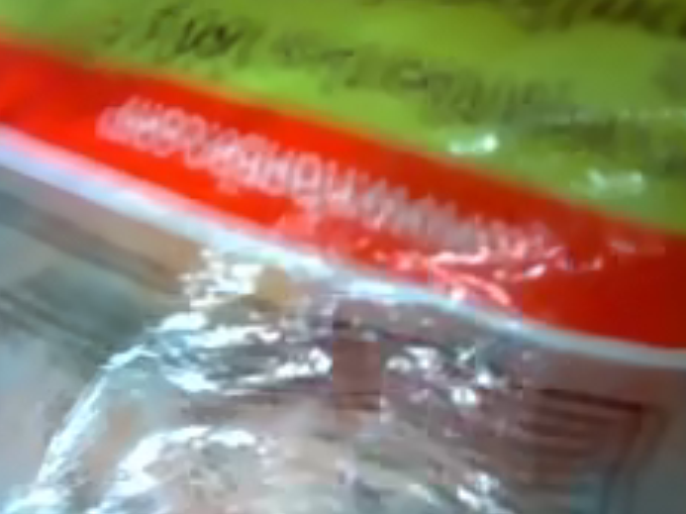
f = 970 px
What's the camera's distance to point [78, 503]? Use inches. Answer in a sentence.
The distance between the lens and point [78, 503] is 3.3 in.
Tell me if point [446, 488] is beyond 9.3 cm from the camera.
no
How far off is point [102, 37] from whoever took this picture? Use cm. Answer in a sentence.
Point [102, 37] is at a depth of 8.3 cm.
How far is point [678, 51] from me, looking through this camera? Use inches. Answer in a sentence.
The camera is separated from point [678, 51] by 2.4 in.
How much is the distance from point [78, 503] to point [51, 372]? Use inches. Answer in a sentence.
In the real scene, point [78, 503] and point [51, 372] are separated by 0.4 in, point to point.
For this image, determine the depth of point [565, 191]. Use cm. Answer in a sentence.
From the viewpoint of this photo, point [565, 191] is 6.1 cm away.
